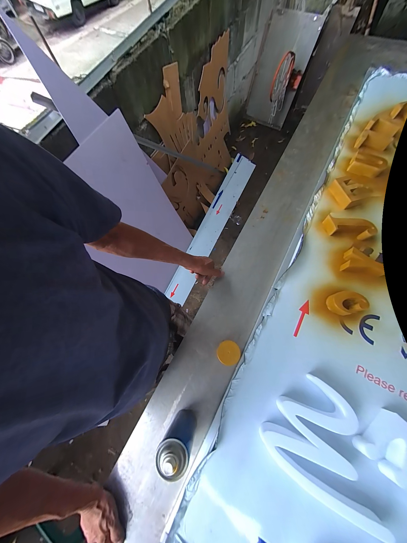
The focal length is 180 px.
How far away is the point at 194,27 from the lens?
3.122 feet

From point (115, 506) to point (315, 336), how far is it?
26.33 inches

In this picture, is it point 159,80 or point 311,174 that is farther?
point 159,80

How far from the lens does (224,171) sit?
1.77m

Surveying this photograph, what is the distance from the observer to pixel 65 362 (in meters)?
0.19

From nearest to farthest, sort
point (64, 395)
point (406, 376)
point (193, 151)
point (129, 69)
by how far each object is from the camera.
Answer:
point (64, 395), point (406, 376), point (129, 69), point (193, 151)

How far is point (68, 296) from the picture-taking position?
194 mm

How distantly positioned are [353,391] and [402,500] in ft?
0.69

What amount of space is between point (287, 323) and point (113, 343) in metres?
0.47

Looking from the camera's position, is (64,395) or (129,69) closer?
(64,395)

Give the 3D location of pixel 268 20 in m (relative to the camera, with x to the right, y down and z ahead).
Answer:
(0.561, -2.161, 1.586)

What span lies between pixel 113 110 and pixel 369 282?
111.4 centimetres

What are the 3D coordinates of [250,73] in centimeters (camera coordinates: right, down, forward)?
(45.4, -189.9, 176.8)

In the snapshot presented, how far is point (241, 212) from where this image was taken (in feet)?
5.33

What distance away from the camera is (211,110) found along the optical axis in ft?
4.62

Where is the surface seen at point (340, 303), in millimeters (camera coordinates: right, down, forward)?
(392, 92, 526)

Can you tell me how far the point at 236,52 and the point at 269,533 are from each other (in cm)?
238.7

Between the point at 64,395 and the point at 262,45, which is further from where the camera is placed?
the point at 262,45

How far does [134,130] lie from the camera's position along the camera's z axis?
88.7 cm

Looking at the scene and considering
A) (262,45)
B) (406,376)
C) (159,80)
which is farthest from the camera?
(262,45)

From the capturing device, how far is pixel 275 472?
1.348 feet

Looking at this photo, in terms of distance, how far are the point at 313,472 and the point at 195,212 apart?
151.6cm

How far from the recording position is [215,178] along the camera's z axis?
64.86 inches
